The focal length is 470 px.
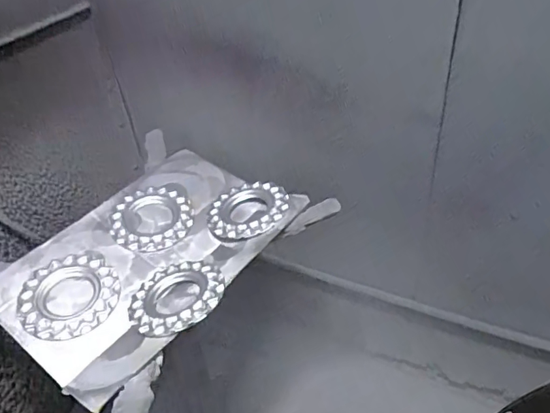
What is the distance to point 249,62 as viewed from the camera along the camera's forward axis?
3.453ft

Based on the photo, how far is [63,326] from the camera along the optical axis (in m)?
0.774

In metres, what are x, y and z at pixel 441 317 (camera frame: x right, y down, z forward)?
(0.461, 0.307, 1.304)

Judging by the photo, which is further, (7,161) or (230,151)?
(230,151)

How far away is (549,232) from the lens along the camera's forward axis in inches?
44.27

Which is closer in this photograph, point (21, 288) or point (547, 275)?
point (21, 288)

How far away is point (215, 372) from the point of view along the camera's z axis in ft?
4.729

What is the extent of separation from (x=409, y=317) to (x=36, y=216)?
3.386 feet

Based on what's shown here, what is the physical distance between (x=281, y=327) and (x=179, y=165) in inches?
25.55

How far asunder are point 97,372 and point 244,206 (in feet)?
1.390

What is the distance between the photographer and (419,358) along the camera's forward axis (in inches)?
53.34

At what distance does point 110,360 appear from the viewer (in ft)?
2.389

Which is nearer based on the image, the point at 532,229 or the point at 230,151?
the point at 532,229

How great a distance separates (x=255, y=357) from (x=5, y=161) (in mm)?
880

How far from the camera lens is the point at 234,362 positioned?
1447 mm

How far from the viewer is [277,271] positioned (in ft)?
4.573

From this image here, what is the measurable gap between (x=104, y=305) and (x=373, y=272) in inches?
30.81

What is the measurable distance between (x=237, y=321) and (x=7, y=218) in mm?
698

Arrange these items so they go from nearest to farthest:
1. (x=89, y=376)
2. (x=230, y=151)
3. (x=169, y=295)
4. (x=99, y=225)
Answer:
(x=89, y=376) → (x=169, y=295) → (x=99, y=225) → (x=230, y=151)

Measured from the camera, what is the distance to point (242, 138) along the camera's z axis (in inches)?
50.89

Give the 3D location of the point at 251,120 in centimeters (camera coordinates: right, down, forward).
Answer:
(-6.2, -22.3, 121.8)

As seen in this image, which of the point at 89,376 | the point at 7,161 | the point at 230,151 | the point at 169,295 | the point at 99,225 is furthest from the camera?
the point at 230,151

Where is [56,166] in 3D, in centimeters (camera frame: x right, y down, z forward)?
(-55.2, -10.1, 118.6)
